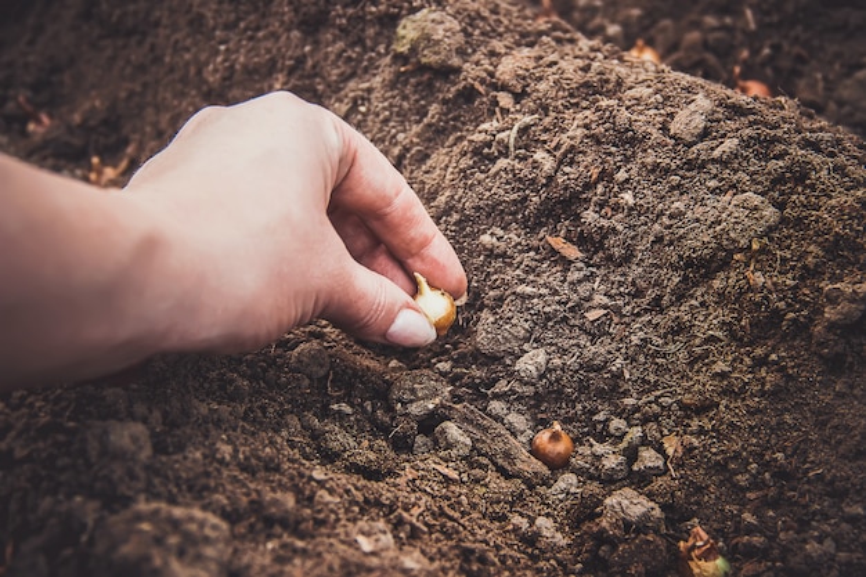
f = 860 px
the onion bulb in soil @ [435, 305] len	2.3 centimetres
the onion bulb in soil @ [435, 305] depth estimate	31.1 centimetres
